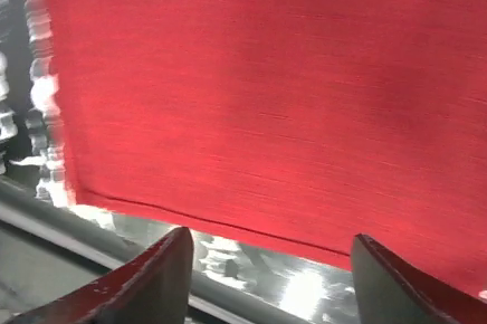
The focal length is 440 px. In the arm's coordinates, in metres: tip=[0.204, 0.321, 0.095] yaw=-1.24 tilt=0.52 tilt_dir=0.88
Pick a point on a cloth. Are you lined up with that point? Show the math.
Cloth: at (286, 83)
Going straight down, the gripper lands at: (315, 161)
Offset right in the picture ≈ -0.015 m
Offset up in the picture ≈ 0.039 m
Picture right, in the arm's axes = (cos(yaw), sin(yaw)) = (cos(-1.24), sin(-1.24)) = (0.325, -0.946)
Picture up, in the arm's axes = (-sin(yaw), cos(yaw)) = (0.946, 0.325)
Move = offset right × picture right + offset up × picture up = -0.015 × (0.325, -0.946) + 0.039 × (0.946, 0.325) = (0.032, 0.027) m
New position = tip + move = (0.204, 0.321) + (0.032, 0.027) = (0.236, 0.348) m
Length of the move = √(0.032² + 0.027²) = 0.042 m
Lined up (within 0.02 m)? 0.042 ≥ 0.02, so no
